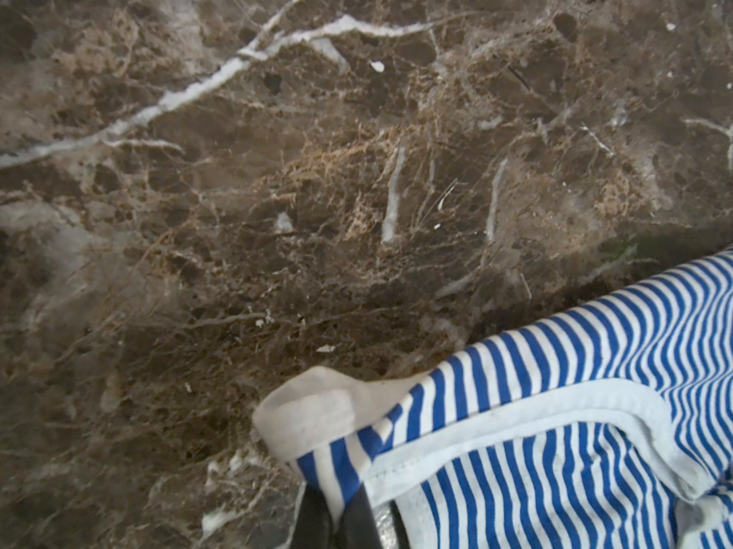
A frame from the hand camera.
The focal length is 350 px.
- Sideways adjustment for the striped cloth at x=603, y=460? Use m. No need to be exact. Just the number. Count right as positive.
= +0.12
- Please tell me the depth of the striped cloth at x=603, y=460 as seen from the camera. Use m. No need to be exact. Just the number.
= 0.16
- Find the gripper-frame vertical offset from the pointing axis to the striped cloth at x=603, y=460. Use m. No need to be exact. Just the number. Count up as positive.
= -0.05
